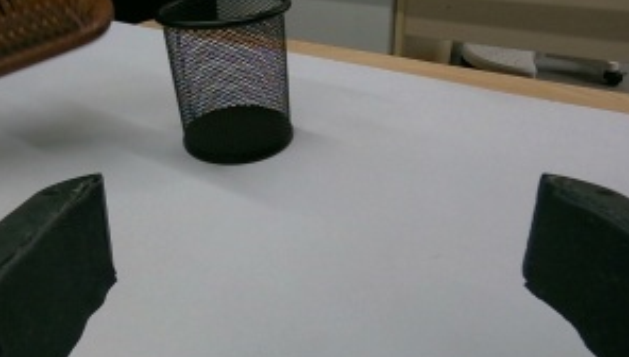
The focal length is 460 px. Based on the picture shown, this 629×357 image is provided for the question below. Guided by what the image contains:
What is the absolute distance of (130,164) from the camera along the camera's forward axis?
0.32m

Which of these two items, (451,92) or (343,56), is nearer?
(451,92)

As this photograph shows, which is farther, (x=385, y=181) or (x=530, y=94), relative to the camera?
(x=530, y=94)

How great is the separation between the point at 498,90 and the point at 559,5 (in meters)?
1.06

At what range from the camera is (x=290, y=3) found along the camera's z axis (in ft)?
0.96

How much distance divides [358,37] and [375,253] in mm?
1417

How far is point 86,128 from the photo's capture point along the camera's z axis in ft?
1.20

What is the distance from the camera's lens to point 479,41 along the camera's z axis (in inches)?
55.93

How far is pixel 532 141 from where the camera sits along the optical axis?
0.34 m

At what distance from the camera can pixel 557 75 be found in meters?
1.87

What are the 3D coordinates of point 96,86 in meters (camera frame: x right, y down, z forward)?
(-0.219, -0.093, 0.443)

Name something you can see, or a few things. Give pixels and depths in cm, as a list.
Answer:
- hairbrush [20,28]: 29.5 cm
- pen cup [232,71]: 28.4 cm

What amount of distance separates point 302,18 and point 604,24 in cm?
89.1

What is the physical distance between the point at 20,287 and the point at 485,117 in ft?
1.17

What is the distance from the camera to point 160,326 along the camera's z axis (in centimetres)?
20.4

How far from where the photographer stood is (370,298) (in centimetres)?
21.8

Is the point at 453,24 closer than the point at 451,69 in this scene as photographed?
No

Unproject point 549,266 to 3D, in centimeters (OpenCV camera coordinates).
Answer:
(4.6, 1.7, 9.6)
